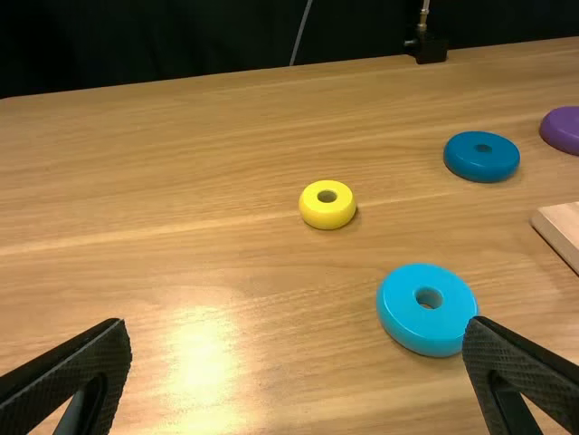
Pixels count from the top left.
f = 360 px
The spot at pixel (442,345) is 1.7cm above the tabletop.
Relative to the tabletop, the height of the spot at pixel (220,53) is 1.9cm.
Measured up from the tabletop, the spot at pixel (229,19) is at 6.8cm.
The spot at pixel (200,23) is 6.5cm above the tabletop.
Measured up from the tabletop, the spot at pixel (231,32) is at 4.8cm.
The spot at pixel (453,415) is 0.0cm above the tabletop.
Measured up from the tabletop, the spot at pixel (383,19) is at 4.3cm.
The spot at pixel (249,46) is 2.5cm above the tabletop.
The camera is 21.1cm above the tabletop.
